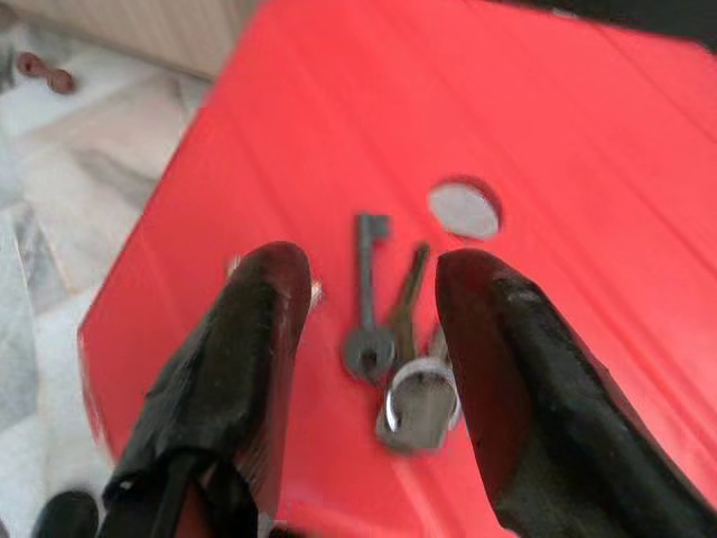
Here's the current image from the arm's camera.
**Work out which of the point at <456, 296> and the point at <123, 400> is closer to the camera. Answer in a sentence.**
The nearer one is the point at <456, 296>.

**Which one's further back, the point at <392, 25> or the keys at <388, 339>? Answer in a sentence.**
The more distant is the point at <392, 25>.

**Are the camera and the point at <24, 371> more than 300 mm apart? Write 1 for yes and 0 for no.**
1

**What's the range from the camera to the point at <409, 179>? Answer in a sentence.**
The camera is 194 mm from the point at <409, 179>.

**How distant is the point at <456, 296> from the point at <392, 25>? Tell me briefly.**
Around 195 mm.

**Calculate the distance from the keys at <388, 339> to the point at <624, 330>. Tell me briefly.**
Roughly 88 mm in a straight line.

